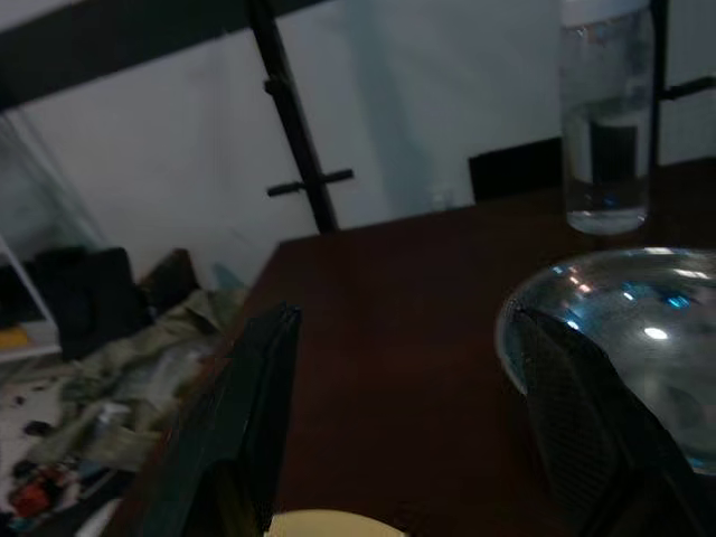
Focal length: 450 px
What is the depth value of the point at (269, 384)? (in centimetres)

7.8 cm

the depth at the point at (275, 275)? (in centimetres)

55.6 cm

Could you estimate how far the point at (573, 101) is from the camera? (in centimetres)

40.1 cm

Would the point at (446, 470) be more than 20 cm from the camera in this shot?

yes

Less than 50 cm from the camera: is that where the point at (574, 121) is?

yes

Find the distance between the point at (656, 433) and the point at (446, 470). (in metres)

0.210 m

